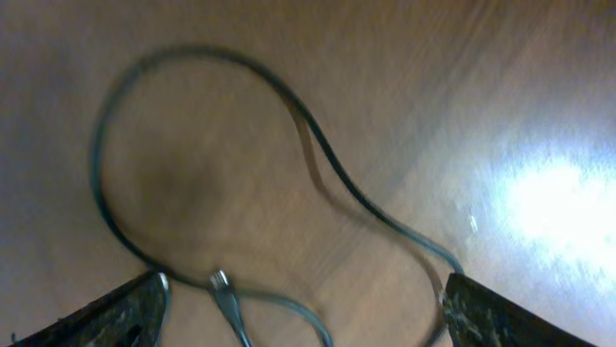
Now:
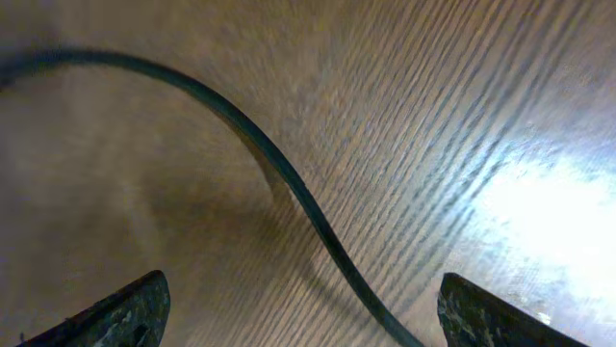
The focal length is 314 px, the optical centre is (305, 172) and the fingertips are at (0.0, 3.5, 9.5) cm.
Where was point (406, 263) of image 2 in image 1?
[383, 172]
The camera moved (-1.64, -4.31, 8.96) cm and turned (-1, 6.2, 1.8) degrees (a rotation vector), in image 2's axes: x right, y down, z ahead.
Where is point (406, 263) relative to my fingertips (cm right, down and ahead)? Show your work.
In image 1: (383, 172)
Lens distortion: small
Corrected for the turn = (383, 172) rotated by (1, -6.2, -1.8) degrees = (348, 165)
Disparity in y = 165 − 263 = -98 px
Pixels from centre = 165 − 172 = -7 px
Depth = (focal length × move down − pixels from centre × move ahead) ÷ disparity = (314 × (-4.31) − (-7) × 8.96) ÷ (-98) = (-1353.34 − (-62.72)) ÷ (-98) = -1290.62 ÷ (-98) = 13.2 cm
Right of the camera = (x − centre x) × depth ÷ focal length = (406 − 305) × 13.2 ÷ 314 = 4.2 cm
Down from the camera = (y − centre y) × depth ÷ focal length = (263 − 172) × 13.2 ÷ 314 = 3.8 cm
Offset = (right, down, depth) − fingertips = (4.2, 3.8, 13.2) − (0.0, 3.5, 9.5) = (4.2, 0.3, 3.7) cm
Would closing now pinch that exact spot? no
